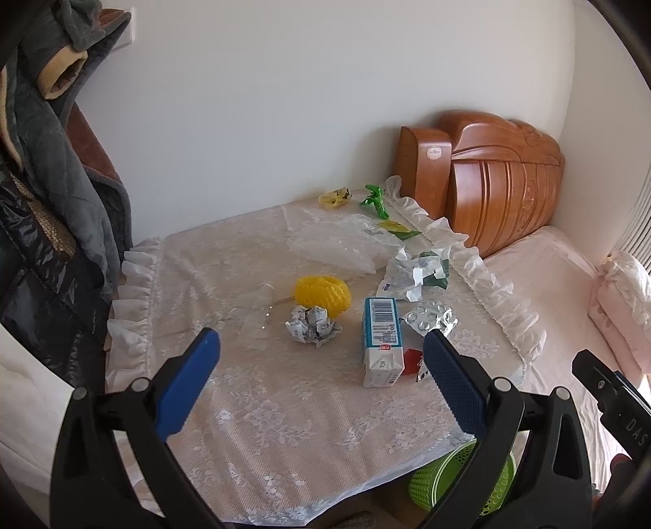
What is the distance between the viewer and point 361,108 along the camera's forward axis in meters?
0.520

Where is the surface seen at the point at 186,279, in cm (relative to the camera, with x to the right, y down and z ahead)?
(-25.3, 2.8, 42.7)

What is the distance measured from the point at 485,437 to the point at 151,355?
417 mm

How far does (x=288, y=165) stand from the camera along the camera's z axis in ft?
1.826

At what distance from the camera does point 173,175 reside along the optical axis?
0.462 m

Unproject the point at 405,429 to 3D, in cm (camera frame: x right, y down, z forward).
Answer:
(10.7, 20.8, 25.3)

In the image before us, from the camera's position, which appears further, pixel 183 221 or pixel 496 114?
pixel 496 114

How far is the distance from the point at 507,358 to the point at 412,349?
0.191 m

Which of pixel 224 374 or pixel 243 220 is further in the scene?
pixel 243 220

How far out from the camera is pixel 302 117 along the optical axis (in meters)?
0.495

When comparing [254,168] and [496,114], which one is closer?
[254,168]

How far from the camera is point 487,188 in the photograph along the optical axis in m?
0.670

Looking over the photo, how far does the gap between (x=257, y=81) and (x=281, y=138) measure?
0.148 m

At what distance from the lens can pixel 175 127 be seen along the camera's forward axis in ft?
1.315

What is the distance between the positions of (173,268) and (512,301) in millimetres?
668

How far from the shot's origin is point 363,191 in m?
0.665

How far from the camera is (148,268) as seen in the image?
0.437 meters

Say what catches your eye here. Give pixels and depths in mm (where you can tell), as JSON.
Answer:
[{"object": "crumpled white wrapper", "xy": [407, 277]}, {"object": "crumpled paper ball", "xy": [311, 329], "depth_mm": 325}, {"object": "foil blister pack", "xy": [431, 317], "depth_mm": 341}, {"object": "lace cloth", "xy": [285, 415]}, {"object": "green mesh bin", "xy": [446, 480]}, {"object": "clear plastic bag", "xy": [345, 244]}]
